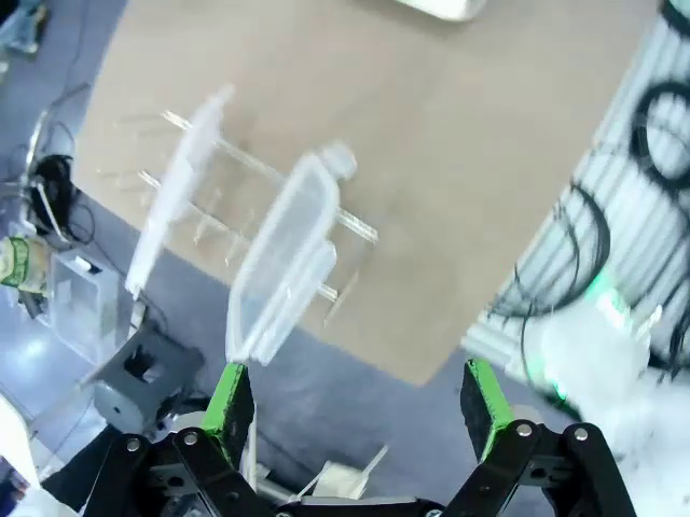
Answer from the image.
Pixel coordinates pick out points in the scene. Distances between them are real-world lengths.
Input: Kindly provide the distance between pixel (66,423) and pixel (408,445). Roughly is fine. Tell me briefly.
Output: approx 247 cm
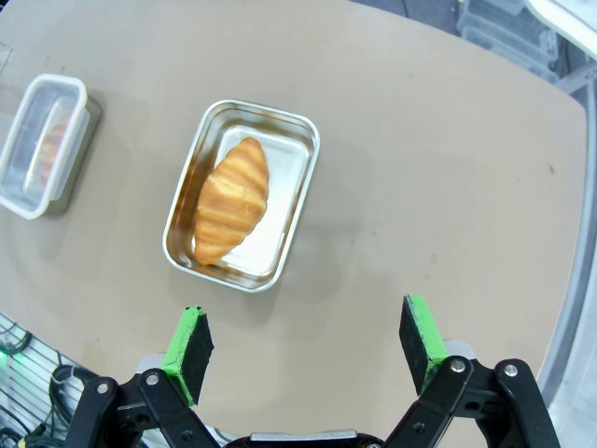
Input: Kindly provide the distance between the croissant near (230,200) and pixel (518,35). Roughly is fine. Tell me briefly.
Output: approx 174 cm
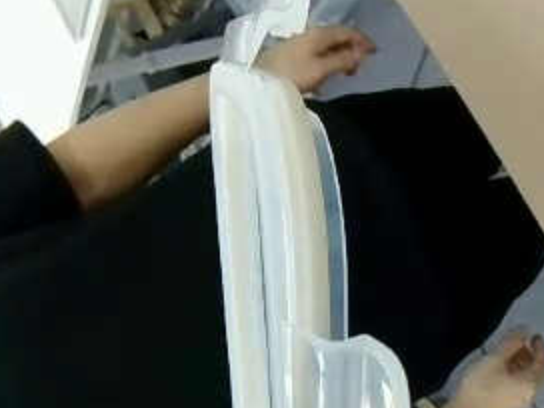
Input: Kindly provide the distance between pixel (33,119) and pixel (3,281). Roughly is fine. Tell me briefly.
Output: approx 105 cm
